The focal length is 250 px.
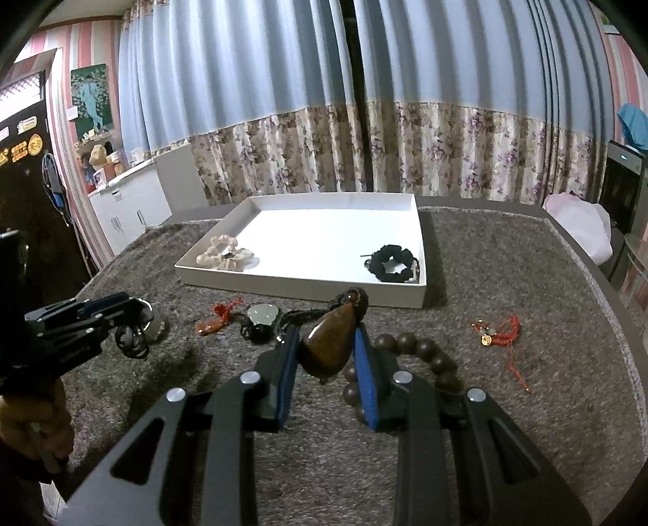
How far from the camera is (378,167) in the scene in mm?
1386

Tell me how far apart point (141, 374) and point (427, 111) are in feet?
5.23

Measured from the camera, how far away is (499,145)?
1.14 meters

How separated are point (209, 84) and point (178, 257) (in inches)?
60.77

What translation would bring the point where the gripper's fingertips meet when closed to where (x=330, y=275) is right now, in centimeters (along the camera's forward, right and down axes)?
(18.3, 0.5, -2.6)

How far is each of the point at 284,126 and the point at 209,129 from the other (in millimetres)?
561

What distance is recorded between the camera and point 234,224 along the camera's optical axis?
447mm

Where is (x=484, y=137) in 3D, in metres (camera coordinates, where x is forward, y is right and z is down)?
(1.149, 0.969, -0.786)

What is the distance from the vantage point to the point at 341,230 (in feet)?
1.31

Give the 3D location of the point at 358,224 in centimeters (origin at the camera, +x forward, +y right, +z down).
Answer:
(40.6, 5.5, -6.9)

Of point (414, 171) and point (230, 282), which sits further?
point (414, 171)

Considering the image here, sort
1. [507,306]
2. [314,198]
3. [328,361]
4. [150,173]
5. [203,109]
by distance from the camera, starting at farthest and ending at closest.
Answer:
[203,109], [150,173], [314,198], [507,306], [328,361]

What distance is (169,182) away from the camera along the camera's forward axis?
3.591 feet

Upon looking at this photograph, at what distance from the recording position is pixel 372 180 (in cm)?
150.8

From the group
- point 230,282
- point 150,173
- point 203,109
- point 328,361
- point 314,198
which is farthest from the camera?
point 203,109

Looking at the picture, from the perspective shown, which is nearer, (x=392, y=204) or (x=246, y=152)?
(x=392, y=204)

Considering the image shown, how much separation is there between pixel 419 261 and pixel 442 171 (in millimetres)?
1323

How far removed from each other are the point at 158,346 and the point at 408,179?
152.6cm

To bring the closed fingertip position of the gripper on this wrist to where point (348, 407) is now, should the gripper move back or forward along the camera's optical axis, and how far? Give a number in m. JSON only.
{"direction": "forward", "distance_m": 0.047}

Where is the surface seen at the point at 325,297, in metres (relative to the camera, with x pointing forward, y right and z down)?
(0.271, 0.001, 0.034)

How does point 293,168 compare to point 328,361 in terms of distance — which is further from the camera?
point 293,168

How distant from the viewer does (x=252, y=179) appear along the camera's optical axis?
1659 millimetres

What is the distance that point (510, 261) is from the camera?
286mm

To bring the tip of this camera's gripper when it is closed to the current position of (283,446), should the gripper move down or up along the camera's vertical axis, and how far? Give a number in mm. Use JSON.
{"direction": "down", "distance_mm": 100}

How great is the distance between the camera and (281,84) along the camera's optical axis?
1208mm

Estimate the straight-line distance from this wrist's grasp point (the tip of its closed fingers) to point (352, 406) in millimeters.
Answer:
90

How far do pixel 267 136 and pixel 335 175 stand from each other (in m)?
0.53
